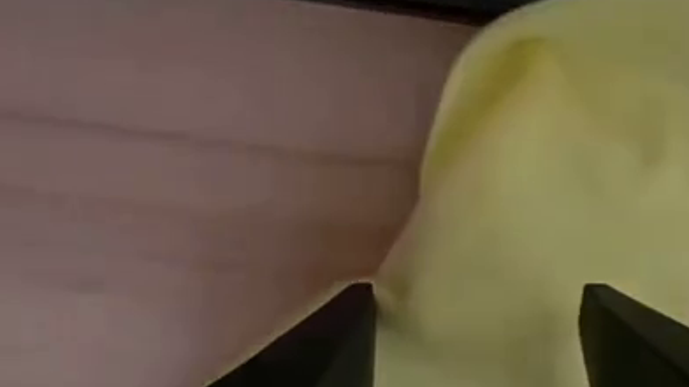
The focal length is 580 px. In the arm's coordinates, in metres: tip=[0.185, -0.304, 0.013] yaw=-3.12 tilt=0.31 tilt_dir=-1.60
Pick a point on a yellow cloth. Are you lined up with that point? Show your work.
Yellow cloth: pixel (635, 164)
Where the gripper would land: (466, 288)
Error right in the picture ≈ 0.038 m
Error up in the picture ≈ 0.027 m
Picture right, in the arm's axes = (cos(yaw), sin(yaw)) = (cos(-3.12), sin(-3.12)) = (-1.000, -0.022)
Picture up, in the arm's axes = (-sin(yaw), cos(yaw)) = (0.022, -1.000)
Move = error right × picture right + error up × picture up = 0.038 × (-1.000, -0.022) + 0.027 × (0.022, -1.000) = (-0.037, -0.028) m
Target = tip + move = (0.185, -0.304) + (-0.037, -0.028) = (0.148, -0.332) m
Distance to move = √((-0.037)² + (-0.028)²) = 0.046 m
Lined up (within 0.02 m)? 0.046 ≥ 0.02, so no
